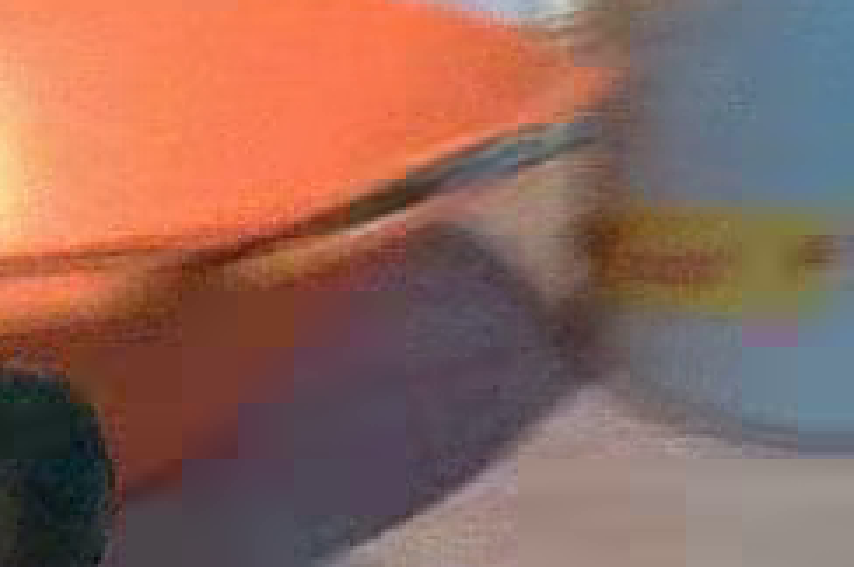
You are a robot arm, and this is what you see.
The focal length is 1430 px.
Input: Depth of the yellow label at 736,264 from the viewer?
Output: 0.207 metres
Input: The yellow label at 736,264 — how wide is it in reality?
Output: 0.017 metres
